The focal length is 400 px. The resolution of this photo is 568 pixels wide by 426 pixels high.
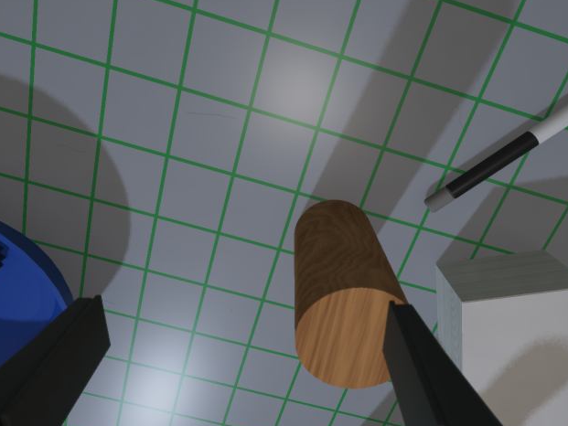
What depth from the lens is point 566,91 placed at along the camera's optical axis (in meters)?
0.185

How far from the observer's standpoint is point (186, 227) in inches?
8.40

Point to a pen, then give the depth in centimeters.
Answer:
[503, 157], 18.8 centimeters

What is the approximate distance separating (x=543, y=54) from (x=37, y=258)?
0.248 meters

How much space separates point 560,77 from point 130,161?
20.9cm

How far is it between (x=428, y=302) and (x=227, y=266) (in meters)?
0.117

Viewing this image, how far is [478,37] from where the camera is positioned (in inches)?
6.96

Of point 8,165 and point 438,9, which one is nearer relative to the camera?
point 438,9

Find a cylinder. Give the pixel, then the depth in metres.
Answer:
(341, 295), 0.128 metres

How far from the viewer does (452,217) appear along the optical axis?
0.683 ft

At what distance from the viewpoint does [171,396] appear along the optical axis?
257 millimetres

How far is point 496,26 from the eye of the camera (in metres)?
0.175

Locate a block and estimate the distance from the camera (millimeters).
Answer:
[513, 335], 190 millimeters

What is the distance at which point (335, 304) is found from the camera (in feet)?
0.423

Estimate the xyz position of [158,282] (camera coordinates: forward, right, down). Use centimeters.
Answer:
(22.6, -7.2, 3.9)

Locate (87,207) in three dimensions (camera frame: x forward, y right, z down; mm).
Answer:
(210, -104, -3)

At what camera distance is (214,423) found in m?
0.265

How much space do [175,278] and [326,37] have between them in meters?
0.149

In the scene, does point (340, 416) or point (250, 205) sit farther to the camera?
point (340, 416)

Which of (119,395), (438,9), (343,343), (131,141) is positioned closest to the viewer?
(343,343)
